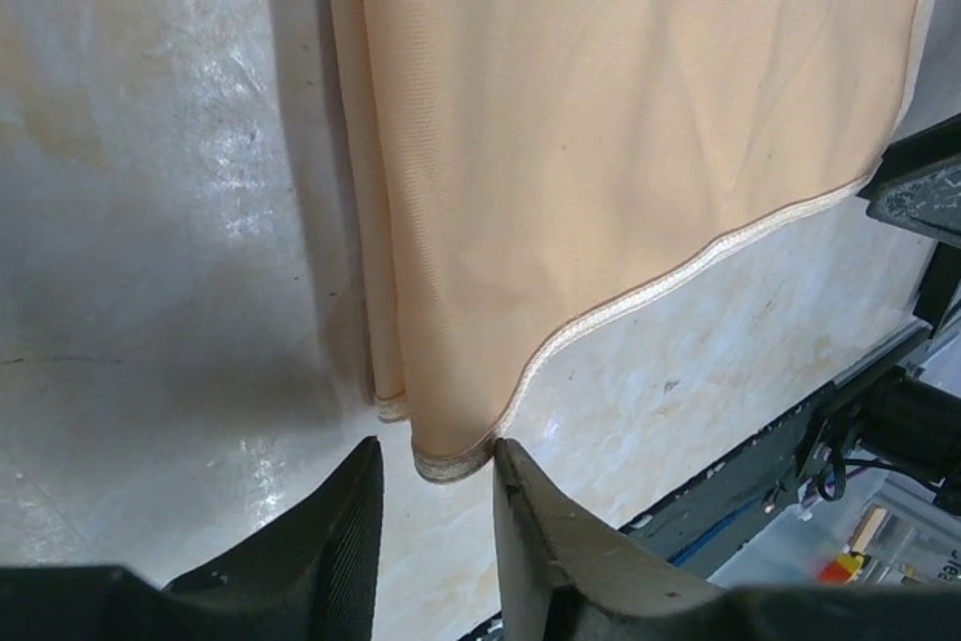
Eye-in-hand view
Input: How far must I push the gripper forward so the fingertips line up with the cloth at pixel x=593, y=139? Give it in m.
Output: around 0.060 m
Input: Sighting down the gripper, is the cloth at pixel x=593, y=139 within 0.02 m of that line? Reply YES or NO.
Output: NO
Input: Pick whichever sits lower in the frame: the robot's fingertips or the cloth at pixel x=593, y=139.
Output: the robot's fingertips
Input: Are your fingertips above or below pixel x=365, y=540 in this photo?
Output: above
